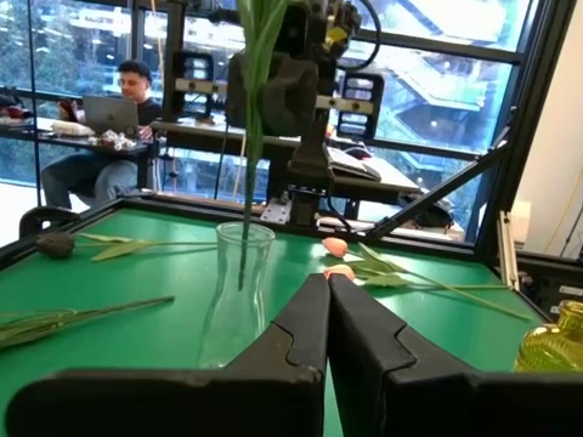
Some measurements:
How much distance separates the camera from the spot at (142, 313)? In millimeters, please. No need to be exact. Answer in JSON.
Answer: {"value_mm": 455}
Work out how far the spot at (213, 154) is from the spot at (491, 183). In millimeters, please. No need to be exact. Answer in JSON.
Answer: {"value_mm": 726}
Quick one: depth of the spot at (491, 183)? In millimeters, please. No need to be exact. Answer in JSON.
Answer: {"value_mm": 752}
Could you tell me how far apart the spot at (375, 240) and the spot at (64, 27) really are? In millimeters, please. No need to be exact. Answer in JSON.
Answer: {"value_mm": 3445}
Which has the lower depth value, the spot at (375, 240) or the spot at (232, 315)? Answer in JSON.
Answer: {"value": "spot at (232, 315)"}
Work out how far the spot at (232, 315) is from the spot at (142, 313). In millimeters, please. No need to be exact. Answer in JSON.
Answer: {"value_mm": 176}
